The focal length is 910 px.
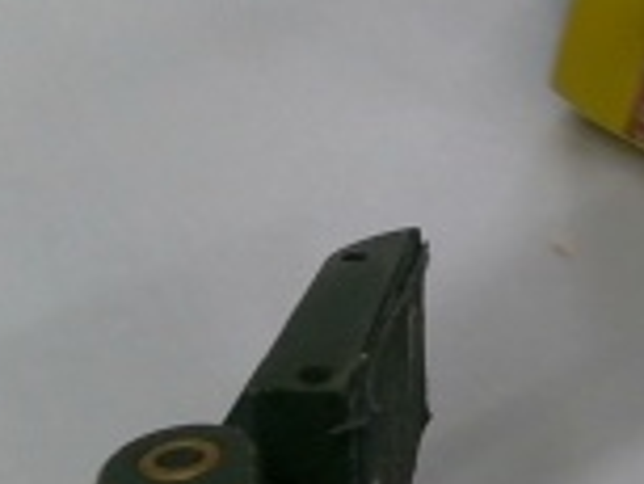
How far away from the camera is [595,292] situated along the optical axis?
0.146 meters

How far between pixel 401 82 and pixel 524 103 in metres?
0.022

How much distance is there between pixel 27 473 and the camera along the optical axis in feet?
0.466

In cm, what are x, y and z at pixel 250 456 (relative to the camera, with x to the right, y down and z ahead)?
(-0.5, 1.7, 7.3)

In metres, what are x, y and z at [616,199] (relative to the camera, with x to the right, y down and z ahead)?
(0.051, -0.008, 0.153)

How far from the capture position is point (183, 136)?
0.547 feet

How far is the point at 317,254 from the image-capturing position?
0.153 metres

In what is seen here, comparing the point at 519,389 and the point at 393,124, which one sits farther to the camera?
the point at 393,124

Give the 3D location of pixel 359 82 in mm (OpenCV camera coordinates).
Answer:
(8, -29, 169)

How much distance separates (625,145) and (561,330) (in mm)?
38

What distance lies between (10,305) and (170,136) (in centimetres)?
3.8

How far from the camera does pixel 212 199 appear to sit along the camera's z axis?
161 millimetres

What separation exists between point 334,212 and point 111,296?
3.8 cm

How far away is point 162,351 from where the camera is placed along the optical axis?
0.149m

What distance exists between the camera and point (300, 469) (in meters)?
0.076

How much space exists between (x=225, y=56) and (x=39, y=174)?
3.7cm

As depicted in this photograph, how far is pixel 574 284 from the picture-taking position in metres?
0.147

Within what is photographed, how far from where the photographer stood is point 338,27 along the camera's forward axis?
0.573ft

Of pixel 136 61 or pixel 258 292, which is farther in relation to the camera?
pixel 136 61
